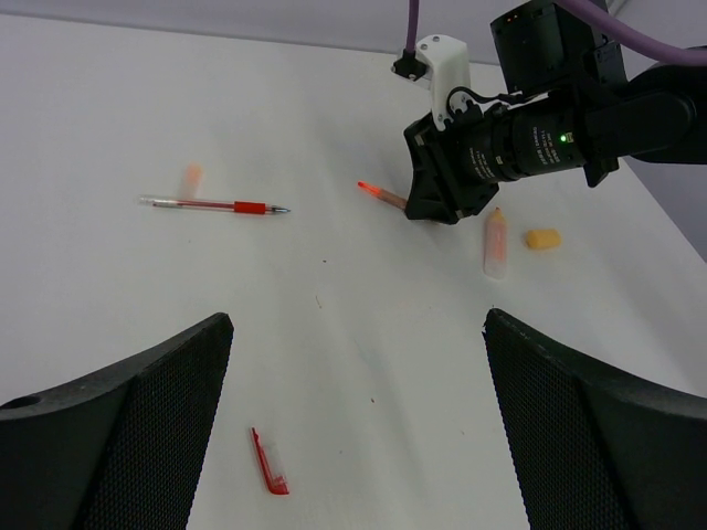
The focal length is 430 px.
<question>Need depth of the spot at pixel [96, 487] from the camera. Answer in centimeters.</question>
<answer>7.4 centimeters</answer>
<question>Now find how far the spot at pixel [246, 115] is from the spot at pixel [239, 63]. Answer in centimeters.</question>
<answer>10.0 centimeters</answer>
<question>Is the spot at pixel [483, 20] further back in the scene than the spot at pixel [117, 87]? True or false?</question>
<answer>true</answer>
